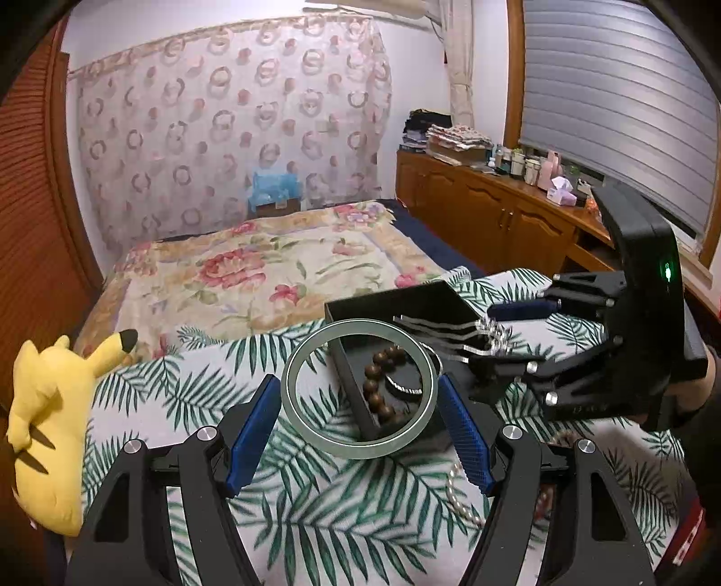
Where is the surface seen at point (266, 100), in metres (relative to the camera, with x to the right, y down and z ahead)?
(-0.624, -1.374, 1.389)

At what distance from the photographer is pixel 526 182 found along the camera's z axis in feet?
4.299

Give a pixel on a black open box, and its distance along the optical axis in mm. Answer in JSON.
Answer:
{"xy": [360, 310], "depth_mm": 261}

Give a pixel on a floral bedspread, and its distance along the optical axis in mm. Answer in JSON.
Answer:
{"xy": [270, 261], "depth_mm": 982}

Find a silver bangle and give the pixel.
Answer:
(403, 387)

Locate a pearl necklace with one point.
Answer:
(459,505)

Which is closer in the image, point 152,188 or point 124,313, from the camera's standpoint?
point 124,313

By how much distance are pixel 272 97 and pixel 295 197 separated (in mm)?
761

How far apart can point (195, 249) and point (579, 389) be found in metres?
1.314

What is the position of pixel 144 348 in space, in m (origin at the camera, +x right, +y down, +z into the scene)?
(-0.594, 0.114, 0.589)

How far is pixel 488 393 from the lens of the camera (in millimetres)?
190

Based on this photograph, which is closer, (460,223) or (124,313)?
(124,313)

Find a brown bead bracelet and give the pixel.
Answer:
(376, 383)

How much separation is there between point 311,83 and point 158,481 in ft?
6.888

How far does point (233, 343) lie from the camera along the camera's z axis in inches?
10.93

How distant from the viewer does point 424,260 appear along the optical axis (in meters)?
1.002

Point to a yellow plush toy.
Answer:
(49,428)

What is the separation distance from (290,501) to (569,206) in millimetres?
1525

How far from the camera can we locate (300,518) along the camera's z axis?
15.2 centimetres

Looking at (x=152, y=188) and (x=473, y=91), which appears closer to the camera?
(x=152, y=188)

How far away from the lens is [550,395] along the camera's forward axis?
4.85 inches

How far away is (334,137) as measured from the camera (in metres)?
1.717

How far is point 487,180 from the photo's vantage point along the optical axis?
129.9cm
